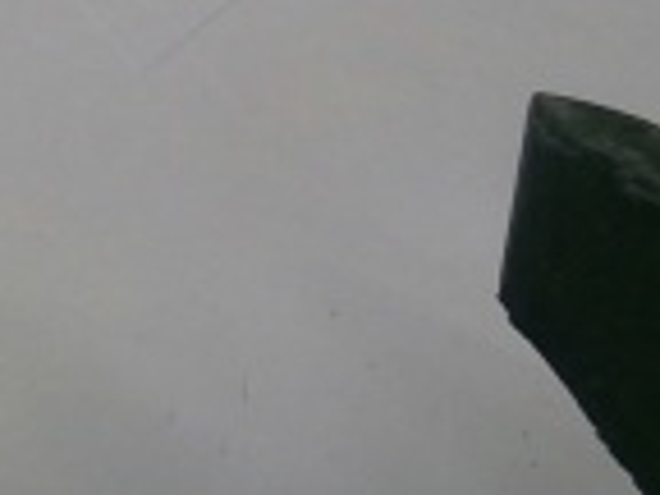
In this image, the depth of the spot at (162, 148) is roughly 21 cm.
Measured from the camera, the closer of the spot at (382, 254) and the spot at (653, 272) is the spot at (653, 272).
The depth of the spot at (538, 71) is 23 cm.
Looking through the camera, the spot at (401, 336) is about 18 cm away.
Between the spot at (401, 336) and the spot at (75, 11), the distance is 13 cm.
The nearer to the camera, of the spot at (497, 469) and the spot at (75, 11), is the spot at (497, 469).
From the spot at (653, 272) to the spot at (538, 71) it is 15 cm.
